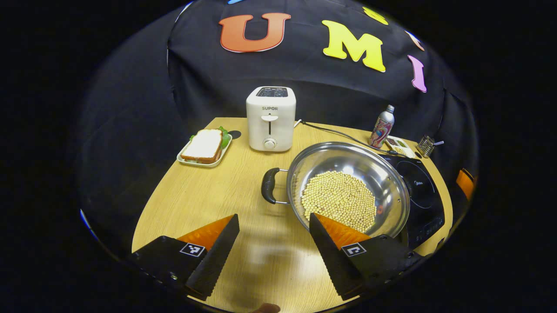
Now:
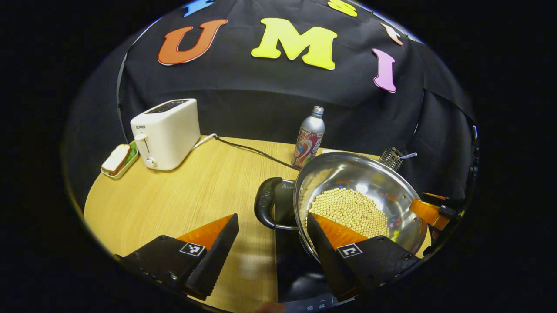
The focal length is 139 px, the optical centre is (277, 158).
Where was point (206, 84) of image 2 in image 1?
[284, 75]
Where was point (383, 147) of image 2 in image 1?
[419, 135]
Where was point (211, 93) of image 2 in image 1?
[290, 83]
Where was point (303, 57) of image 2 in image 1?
[363, 60]
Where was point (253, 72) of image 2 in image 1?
[327, 69]
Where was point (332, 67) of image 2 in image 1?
[384, 70]
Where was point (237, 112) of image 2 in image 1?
[314, 102]
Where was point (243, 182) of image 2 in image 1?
hidden
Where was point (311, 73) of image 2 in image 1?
[369, 73]
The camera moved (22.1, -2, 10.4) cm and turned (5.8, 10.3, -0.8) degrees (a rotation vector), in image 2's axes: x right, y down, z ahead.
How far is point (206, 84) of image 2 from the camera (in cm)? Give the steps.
In image 1: (284, 75)
Lens distortion: too large to triangulate
Estimated depth ≈ 42.0 cm
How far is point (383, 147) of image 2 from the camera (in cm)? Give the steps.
In image 1: (419, 135)
Lens distortion: too large to triangulate
Estimated depth ≈ 61.4 cm
